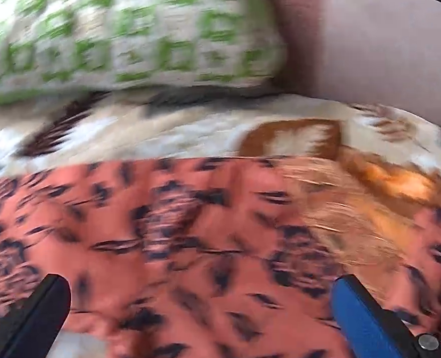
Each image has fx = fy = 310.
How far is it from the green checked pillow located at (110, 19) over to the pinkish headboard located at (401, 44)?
16.9 inches
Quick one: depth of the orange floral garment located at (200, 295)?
8.0 inches
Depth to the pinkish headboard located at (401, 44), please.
15.7 inches
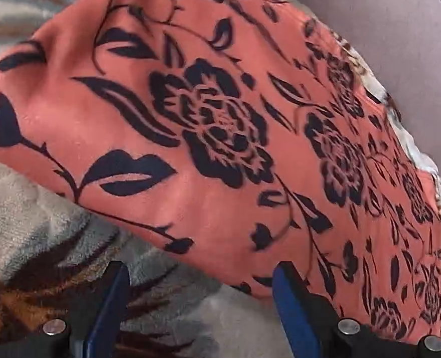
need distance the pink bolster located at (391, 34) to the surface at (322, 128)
14.2 inches
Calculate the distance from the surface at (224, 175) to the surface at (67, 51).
3.2 inches
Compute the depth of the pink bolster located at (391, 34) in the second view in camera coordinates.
16.1 inches
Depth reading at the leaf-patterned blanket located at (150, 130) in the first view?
12.9 inches
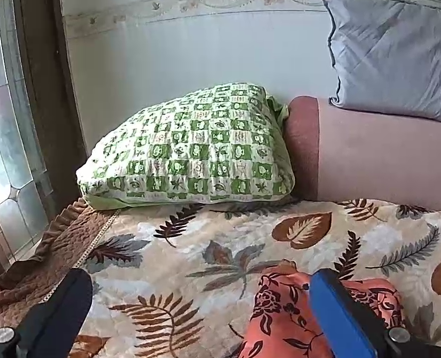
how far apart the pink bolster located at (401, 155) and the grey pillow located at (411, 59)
11.8 inches
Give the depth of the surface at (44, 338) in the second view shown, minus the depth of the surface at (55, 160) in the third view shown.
-40.7 inches
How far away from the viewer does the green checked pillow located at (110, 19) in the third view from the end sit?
11.9 inches
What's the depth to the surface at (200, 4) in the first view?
12.1 inches
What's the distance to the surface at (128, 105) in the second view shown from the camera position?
4.4 inches
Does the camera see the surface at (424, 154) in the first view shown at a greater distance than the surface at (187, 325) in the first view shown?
yes
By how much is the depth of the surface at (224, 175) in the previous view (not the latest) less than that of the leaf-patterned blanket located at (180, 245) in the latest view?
19.7 inches
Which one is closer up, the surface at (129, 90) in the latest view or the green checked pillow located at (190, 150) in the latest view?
the green checked pillow located at (190, 150) in the latest view
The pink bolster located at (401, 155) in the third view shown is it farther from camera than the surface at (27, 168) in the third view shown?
no
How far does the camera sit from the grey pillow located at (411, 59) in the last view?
29.1 inches
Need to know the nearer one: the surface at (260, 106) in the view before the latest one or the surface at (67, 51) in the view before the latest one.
the surface at (67, 51) in the view before the latest one
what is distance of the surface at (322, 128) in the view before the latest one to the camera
8.0 inches
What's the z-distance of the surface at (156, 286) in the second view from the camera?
5.5 inches
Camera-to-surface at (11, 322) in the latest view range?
15.7 inches
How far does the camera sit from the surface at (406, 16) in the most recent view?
28.1 inches
